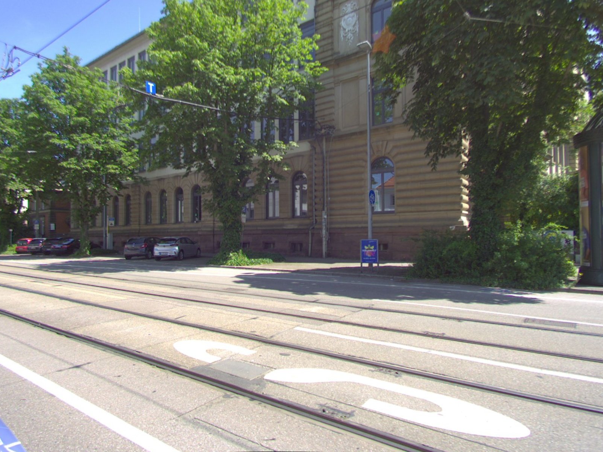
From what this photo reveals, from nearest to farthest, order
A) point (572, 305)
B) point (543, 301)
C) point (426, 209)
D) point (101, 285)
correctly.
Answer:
point (572, 305) < point (543, 301) < point (101, 285) < point (426, 209)

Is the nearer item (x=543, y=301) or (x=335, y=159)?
(x=543, y=301)

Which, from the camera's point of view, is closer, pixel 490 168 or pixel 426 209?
pixel 490 168

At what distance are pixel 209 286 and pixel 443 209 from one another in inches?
489

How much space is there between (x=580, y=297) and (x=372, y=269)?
21.4ft

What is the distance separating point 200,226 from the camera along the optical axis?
29.1 metres

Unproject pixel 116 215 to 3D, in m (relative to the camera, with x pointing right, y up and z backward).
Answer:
(-18.85, 1.03, -37.24)

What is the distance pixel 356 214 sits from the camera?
69.5ft

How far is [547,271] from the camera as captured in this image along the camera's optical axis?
1128cm

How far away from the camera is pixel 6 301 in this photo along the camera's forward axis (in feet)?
27.5

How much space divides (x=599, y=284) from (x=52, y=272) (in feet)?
66.0

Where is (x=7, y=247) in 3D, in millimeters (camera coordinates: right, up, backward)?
(-29750, -2092, -36405)

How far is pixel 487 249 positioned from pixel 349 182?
32.9 ft

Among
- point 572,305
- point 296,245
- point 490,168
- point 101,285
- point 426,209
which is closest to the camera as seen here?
point 572,305

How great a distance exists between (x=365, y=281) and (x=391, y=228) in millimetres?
7524

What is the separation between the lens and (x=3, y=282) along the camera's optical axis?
1194 centimetres

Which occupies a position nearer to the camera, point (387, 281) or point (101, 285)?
point (101, 285)

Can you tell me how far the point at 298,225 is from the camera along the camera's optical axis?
78.3 feet

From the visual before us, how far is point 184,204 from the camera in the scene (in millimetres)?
30246

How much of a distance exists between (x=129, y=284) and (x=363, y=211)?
13.2 meters

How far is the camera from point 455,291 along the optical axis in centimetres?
1029

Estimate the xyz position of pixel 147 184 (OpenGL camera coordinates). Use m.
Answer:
(-12.13, 3.19, -28.98)

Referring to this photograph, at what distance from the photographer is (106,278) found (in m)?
13.7
